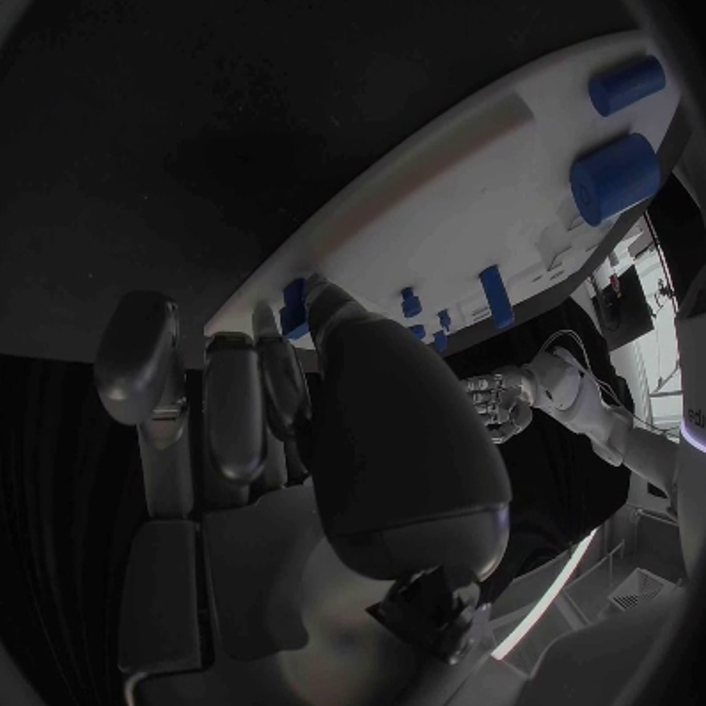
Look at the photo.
<question>How far does the camera sit from point (224,266)? (Unit: millimetres) Number only.</question>
<answer>122</answer>
<question>Estimate the depth separation of point (529,346) relative to point (470,309). (Unit: millimetres) Number only.</question>
<answer>829</answer>
<question>Report the depth value at the board @ (437,203). (Unit: millimetres) Number only.</question>
<answer>98</answer>
<question>I'm trying to tell which is farther from the camera, point (156,266) or point (314,123).</question>
<answer>point (156,266)</answer>
<question>Depth of point (353,100) from the viewer? (Unit: millimetres) Number only.</question>
<answer>69</answer>
<question>Range to point (311,183)? (Unit: millimetres) Number only.</question>
<answer>97</answer>
